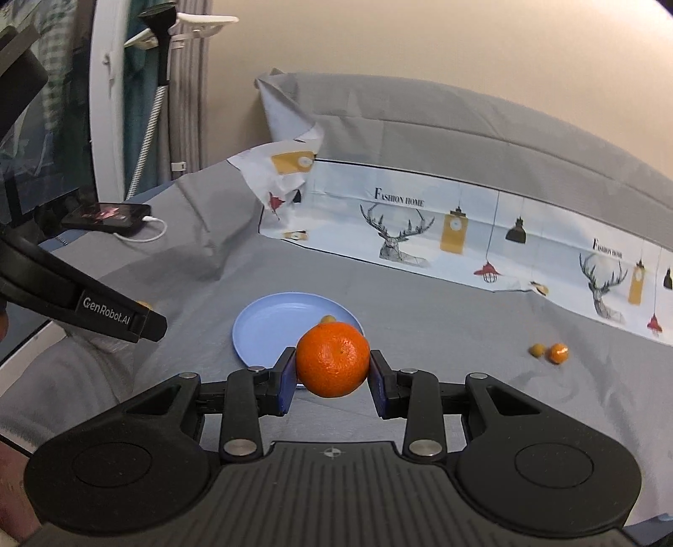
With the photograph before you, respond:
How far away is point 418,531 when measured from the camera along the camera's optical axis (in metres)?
0.035

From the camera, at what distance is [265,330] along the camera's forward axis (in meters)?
0.469

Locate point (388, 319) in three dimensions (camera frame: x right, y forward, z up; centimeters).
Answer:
(9.3, 53.8, -6.4)

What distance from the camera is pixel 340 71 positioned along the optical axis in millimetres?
801

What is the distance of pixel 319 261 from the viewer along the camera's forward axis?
0.673 meters

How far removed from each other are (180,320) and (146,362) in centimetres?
10.1

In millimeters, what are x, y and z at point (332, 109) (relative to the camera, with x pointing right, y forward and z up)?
(-3, 723, 442)

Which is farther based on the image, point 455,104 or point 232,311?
point 455,104

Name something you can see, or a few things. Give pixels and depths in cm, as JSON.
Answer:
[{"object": "orange mandarin", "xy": [332, 364], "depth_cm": 12.3}, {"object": "blue plate", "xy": [269, 328], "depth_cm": 47.3}, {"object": "white pole", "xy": [105, 97], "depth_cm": 75.2}]

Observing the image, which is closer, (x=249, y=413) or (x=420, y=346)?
(x=249, y=413)

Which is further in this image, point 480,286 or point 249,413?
point 480,286

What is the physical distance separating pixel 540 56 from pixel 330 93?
2.081 ft

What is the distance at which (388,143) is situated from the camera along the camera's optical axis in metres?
0.716

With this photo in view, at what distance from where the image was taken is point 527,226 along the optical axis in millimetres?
669

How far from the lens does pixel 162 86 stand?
0.654 metres

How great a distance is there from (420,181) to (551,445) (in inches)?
29.52

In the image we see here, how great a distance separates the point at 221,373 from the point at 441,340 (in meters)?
0.349

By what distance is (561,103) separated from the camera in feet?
2.020
